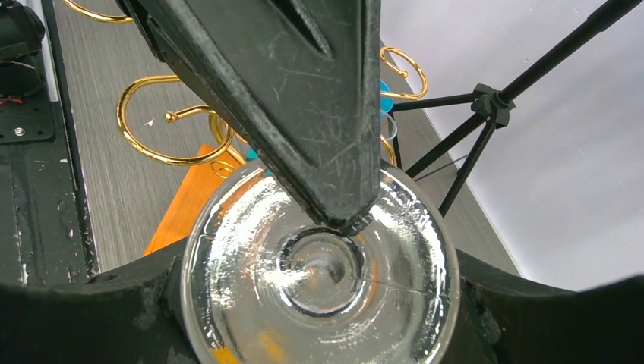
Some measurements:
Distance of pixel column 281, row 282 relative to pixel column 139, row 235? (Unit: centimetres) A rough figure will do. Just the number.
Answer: 45
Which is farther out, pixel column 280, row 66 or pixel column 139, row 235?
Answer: pixel column 139, row 235
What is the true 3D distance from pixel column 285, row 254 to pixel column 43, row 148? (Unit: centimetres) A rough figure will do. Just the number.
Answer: 53
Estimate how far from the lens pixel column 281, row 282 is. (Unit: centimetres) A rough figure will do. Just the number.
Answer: 7
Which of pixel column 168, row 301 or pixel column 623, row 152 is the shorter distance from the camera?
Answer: pixel column 168, row 301
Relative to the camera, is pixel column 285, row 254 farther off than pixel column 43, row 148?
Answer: no
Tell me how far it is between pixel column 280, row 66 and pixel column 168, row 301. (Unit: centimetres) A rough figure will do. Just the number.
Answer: 6
